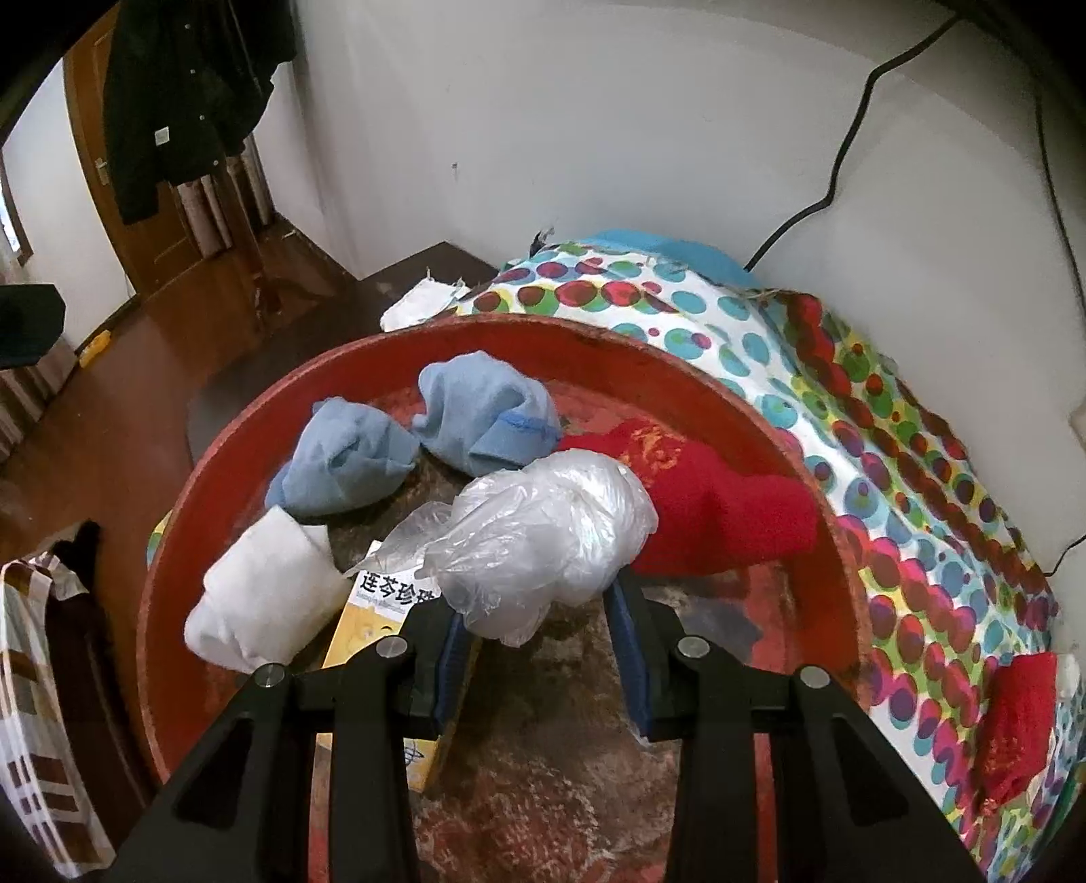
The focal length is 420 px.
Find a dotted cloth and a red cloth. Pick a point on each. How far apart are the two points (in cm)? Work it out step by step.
Dotted cloth: pixel (882, 435), depth ~ 23.1 cm
Red cloth: pixel (719, 509), depth ~ 13.6 cm
Offset in the image plane ~ 19.0 cm
Depth offset = 23.1 - 13.6 = 9.5 cm
Total distance = sqrt(offset in the image plane**2 + depth offset**2) = sqrt(19.0**2 + 9.5**2) = 21.2 cm
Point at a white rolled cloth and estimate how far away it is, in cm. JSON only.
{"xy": [265, 598], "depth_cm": 12.5}
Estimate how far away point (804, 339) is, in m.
0.26
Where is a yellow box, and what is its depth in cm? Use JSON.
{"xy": [379, 612], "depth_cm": 13.9}
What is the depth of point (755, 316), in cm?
25.3
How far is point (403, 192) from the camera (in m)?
0.65
